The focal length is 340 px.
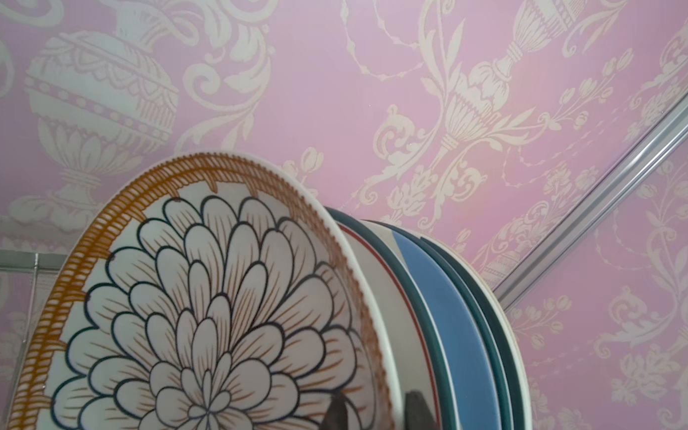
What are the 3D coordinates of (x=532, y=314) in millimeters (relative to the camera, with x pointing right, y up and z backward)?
(334, -163, -560)

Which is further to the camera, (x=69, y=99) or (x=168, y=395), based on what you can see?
(x=69, y=99)

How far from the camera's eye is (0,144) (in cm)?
24.5

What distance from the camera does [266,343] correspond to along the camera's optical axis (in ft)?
0.446

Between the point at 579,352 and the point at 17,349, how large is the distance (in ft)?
2.269

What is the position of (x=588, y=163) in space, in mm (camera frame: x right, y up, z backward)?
(365, 72, -469)

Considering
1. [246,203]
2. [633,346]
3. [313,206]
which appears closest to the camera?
[313,206]

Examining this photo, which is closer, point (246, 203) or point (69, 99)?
point (246, 203)

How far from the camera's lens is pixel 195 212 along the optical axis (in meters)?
0.159

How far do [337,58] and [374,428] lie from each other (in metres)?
0.261

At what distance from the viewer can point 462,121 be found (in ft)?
1.160

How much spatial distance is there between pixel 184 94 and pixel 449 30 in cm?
22.5

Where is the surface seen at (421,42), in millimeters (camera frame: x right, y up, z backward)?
(69, 142, -292)

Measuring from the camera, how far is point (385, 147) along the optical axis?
1.122ft

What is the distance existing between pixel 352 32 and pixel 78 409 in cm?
28.0

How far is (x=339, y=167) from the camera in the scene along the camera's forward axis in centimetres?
33.8

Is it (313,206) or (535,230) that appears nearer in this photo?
(313,206)

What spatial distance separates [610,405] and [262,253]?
22.57 inches

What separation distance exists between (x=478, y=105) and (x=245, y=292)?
1.015 feet

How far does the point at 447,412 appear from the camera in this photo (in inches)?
4.15

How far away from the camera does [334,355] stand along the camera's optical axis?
0.373 feet

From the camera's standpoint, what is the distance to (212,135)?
28.4cm

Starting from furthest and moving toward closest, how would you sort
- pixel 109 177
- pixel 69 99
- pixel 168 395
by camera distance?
pixel 109 177 → pixel 69 99 → pixel 168 395
